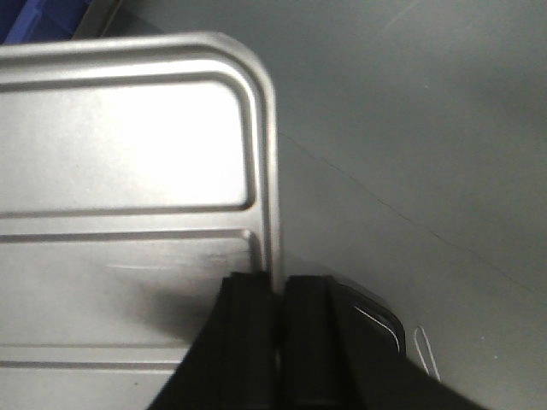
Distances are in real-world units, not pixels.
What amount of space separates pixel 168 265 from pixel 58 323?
43 millimetres

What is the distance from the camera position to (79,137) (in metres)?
0.110

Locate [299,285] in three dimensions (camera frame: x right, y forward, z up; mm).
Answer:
(6, 102, -23)

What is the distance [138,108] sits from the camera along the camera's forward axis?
10.6cm

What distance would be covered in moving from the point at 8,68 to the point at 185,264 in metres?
0.065

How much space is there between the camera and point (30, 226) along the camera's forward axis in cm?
11.9

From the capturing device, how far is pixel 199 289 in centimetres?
12.2

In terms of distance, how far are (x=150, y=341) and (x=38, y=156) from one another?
0.063 metres

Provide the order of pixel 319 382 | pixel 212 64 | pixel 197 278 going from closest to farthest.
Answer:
pixel 319 382
pixel 212 64
pixel 197 278

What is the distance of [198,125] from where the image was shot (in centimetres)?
10.6

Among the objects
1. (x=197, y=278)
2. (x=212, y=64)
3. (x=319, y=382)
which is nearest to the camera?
(x=319, y=382)

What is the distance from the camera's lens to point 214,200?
0.365 ft

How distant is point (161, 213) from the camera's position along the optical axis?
11.3 centimetres

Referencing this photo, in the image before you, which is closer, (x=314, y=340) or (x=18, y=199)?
(x=314, y=340)

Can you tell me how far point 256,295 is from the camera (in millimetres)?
96

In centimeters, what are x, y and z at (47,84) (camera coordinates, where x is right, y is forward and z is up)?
(-5.5, 10.5, 2.6)

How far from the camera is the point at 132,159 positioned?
0.110m

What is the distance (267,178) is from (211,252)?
0.027 meters

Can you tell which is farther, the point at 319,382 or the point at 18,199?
the point at 18,199

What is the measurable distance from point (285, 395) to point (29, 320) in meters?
0.095

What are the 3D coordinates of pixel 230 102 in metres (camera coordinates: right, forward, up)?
(-0.010, 0.104, 0.022)

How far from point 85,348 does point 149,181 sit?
61mm
